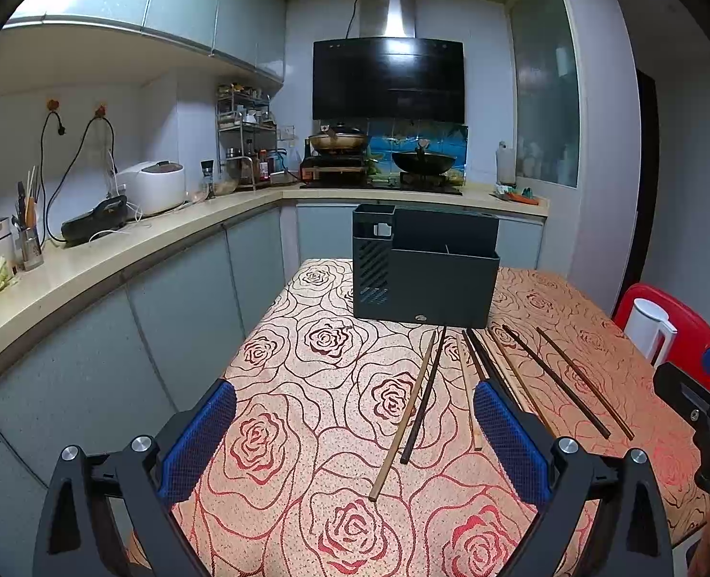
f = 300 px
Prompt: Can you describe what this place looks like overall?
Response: This is a kitchen with pale blue-grey cabinets and a light countertop running along the left and back walls. In the middle is a table with a red rose pattern, holding a dark grey holder and a spread of light and dark chopsticks. Two dark gripper fingers with blue pads reach in from the bottom of the view.

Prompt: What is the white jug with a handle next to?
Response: The white jug is next to a red chair on the right side.

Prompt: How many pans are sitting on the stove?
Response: There are two pans on the stove.

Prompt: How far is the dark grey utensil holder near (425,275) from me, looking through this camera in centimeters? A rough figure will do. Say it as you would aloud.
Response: Forty-one centimetres

